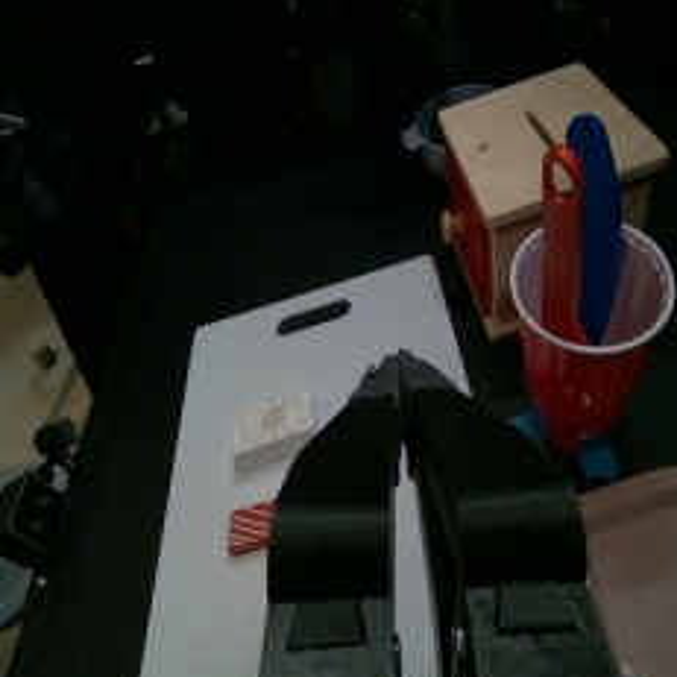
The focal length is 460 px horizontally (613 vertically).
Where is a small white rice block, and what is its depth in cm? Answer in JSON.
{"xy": [274, 429], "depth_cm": 40.2}
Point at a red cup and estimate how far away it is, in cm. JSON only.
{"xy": [578, 391], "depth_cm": 30.0}
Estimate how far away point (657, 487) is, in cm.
30.7
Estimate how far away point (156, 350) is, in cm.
54.4
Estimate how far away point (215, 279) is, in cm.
60.5
